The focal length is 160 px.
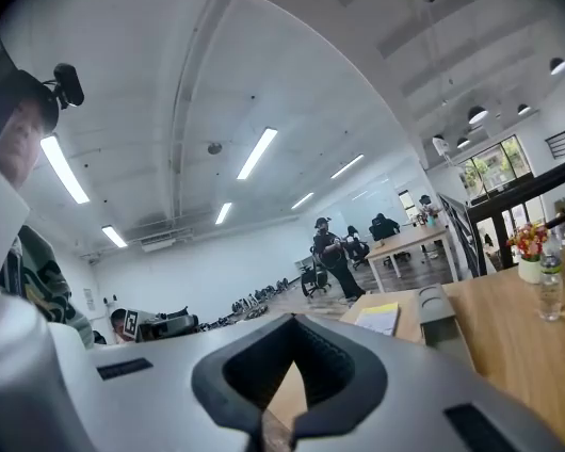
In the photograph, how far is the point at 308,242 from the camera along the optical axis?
23.787 feet

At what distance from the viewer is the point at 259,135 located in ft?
10.474

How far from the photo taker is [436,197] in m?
3.490

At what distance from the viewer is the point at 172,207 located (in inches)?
141.48

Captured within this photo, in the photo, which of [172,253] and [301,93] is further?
[172,253]

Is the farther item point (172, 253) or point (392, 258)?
point (172, 253)

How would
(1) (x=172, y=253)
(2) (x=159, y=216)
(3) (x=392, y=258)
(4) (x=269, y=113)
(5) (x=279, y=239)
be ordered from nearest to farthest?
(3) (x=392, y=258), (4) (x=269, y=113), (2) (x=159, y=216), (1) (x=172, y=253), (5) (x=279, y=239)

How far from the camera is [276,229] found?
6.785 meters

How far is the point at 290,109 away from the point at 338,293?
12.692ft

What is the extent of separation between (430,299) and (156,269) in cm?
599.9

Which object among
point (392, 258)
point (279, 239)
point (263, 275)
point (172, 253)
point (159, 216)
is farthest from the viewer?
point (279, 239)

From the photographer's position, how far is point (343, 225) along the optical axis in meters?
5.621

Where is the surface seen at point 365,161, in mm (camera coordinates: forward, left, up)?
(4956, -2799, 2268)

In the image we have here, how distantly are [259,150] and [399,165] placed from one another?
4.473 meters

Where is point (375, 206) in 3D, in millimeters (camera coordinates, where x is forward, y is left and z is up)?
(4827, -3078, 694)

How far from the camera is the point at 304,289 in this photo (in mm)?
3544

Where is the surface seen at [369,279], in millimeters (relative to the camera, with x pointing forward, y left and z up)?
(2984, -1825, -1125)

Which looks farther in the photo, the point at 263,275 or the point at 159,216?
the point at 263,275

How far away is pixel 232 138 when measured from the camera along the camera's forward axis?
2.964 metres

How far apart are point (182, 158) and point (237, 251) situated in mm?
3805

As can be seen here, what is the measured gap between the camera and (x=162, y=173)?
103.36 inches

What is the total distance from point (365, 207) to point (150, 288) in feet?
24.105

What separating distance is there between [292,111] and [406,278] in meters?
3.734
